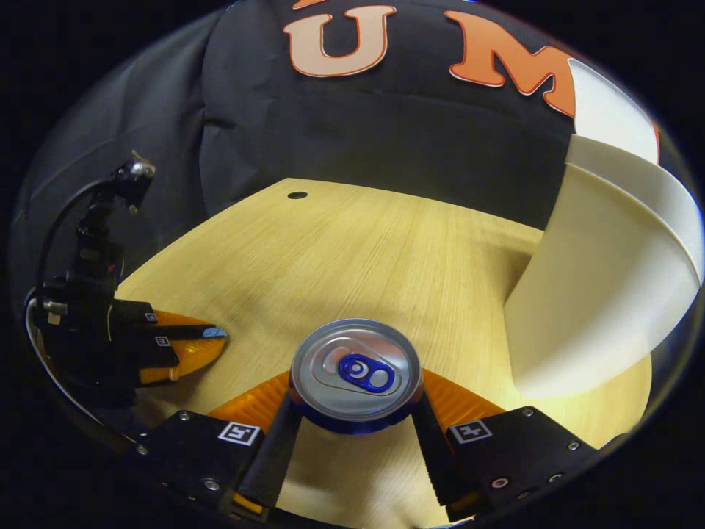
In terms of distance to the camera, between the spot at <322, 323> and the dark blue pop can at <355, 375> the larger belongs to the spot at <322, 323>.
In terms of distance to the camera, between the spot at <452, 153> and the spot at <292, 186> the larger belongs to the spot at <292, 186>.
In terms of distance to the camera, between the spot at <424, 401> and the spot at <312, 95> the larger belongs to the spot at <312, 95>.
In terms of distance to the camera, between the spot at <370, 152> and the spot at <211, 366> the larger belongs to the spot at <370, 152>.
The direct distance between the spot at <370, 152> and the dark blue pop can at <355, 375> works out to 24 inches.
